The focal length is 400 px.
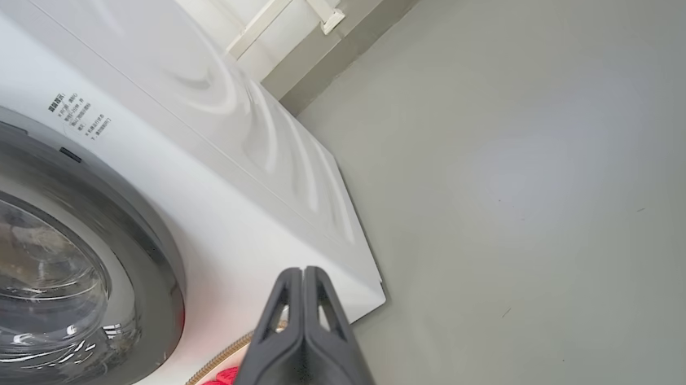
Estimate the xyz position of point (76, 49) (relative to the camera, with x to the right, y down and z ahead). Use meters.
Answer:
(-0.242, -0.131, 0.338)

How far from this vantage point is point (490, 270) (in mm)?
531

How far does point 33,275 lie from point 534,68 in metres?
0.789

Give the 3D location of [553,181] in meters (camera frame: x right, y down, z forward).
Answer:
(0.265, -0.012, 0.549)

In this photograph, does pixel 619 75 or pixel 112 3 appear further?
pixel 619 75

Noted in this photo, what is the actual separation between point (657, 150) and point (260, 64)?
1.072 m

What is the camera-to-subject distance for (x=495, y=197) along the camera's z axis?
594 mm

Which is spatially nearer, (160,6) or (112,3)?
(112,3)

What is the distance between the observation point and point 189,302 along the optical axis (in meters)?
0.501

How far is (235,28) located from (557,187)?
1015 millimetres

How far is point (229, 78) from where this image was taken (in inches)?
25.32

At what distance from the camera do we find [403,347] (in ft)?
1.785

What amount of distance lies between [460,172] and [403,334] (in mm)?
268

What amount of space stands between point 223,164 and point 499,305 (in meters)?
0.363

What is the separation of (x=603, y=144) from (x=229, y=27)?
1.033m

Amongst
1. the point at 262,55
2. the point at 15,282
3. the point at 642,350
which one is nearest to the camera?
the point at 642,350

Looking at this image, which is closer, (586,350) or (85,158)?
(85,158)

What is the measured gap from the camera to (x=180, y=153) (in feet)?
1.251

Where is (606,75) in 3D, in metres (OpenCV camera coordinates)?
(0.353, -0.158, 0.591)

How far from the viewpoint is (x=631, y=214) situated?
0.466m

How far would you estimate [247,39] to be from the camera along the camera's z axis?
1160 millimetres

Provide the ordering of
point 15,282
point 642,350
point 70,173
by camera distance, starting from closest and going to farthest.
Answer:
point 70,173, point 642,350, point 15,282

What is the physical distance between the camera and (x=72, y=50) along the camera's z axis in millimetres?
332
